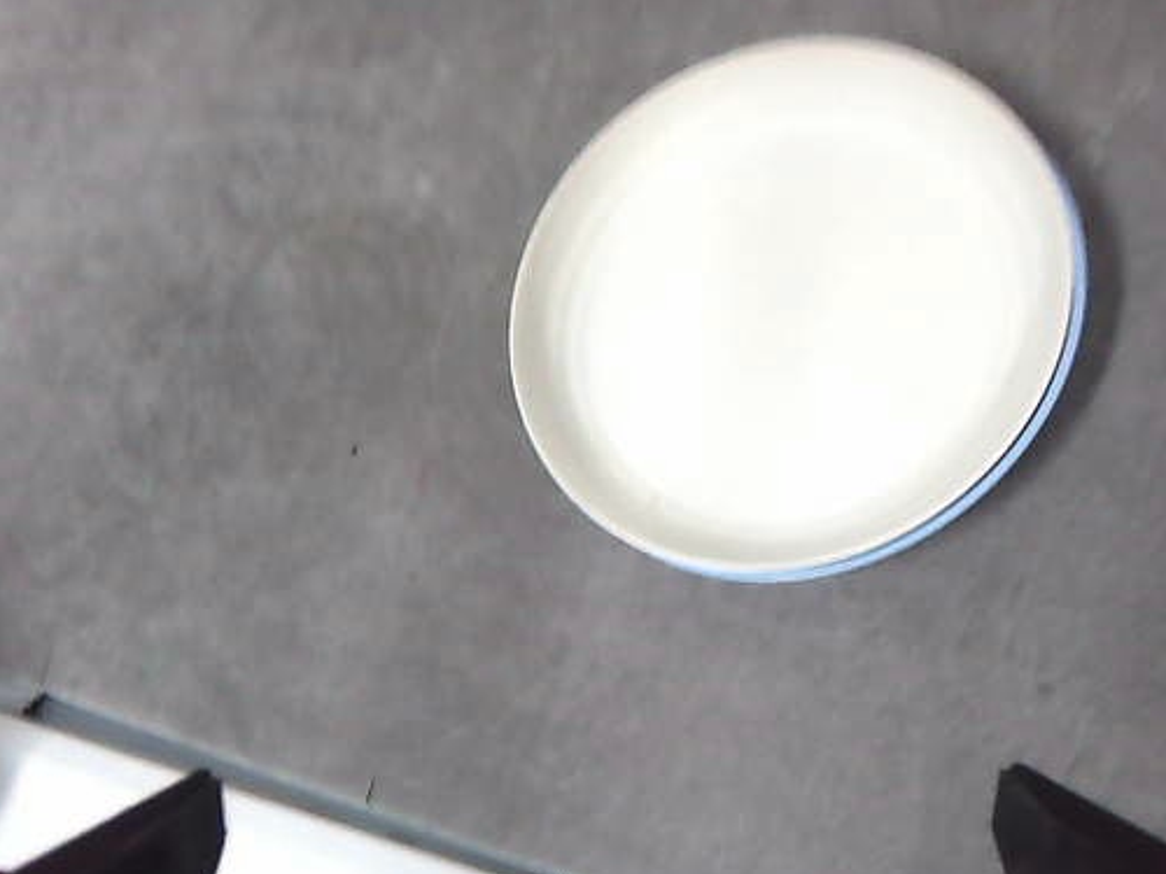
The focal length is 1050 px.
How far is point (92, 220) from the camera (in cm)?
61.8
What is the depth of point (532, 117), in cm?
48.9
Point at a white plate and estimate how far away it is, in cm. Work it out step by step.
Location: (789, 299)
Edge pixels: (589, 516), (1003, 102)
Apparent span = √((1003 − 589)² + (516 − 102)²) = 585 px
True span ≈ 20.4 cm
Distance from the camera = focal length × true span / apparent span = 1050 × 20.4 / 585 = 36.6 cm
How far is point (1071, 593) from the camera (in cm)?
34.2
